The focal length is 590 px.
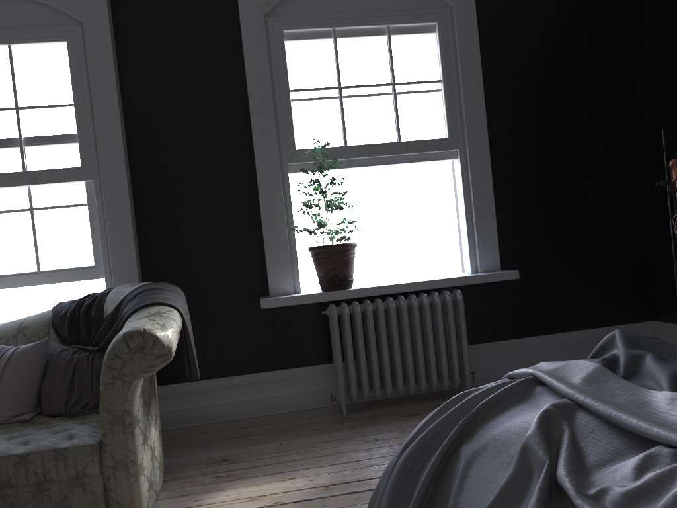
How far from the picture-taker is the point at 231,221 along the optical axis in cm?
450

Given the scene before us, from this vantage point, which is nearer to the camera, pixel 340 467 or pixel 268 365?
pixel 340 467

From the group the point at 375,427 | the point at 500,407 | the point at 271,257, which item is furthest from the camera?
the point at 271,257

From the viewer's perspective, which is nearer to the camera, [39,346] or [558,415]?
[558,415]

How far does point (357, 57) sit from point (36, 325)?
2981mm

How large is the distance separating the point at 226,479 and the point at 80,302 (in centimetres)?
146

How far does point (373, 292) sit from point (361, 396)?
30.8 inches

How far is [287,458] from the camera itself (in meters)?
3.53

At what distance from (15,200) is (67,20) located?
1.35 metres

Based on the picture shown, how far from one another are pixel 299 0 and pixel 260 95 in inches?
31.5

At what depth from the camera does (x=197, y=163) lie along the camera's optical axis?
4.45 meters

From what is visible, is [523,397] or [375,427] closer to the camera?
[523,397]

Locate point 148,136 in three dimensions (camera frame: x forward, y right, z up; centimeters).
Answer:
(440, -143, 97)

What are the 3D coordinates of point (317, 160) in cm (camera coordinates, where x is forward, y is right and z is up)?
(448, -16, 80)

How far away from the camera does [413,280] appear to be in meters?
4.57

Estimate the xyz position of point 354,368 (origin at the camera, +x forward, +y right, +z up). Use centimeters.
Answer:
(427, 12, -75)

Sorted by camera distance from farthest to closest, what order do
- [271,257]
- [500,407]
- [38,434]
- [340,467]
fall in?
[271,257] > [340,467] > [38,434] > [500,407]

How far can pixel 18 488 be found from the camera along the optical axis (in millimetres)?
2746

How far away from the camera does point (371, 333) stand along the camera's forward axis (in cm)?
427

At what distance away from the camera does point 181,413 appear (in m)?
4.43

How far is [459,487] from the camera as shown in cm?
176

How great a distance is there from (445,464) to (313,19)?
3.62 m

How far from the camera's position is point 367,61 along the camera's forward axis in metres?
4.55
